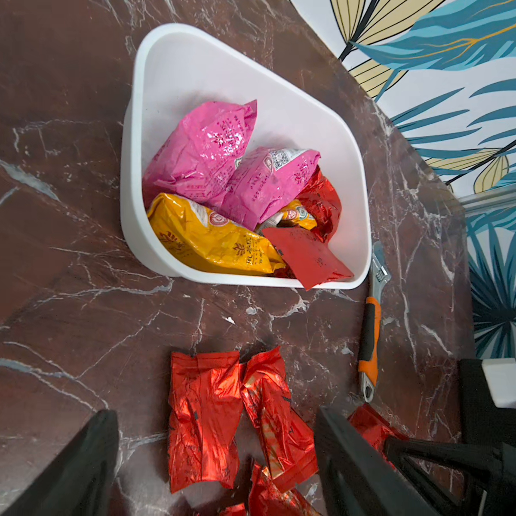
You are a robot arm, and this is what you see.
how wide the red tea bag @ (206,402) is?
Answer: 51mm
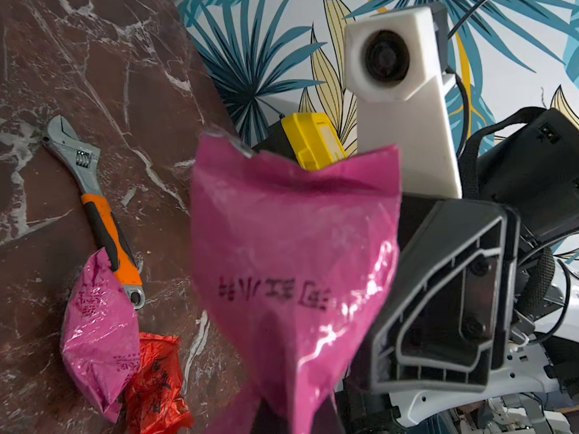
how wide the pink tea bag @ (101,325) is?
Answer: 61mm
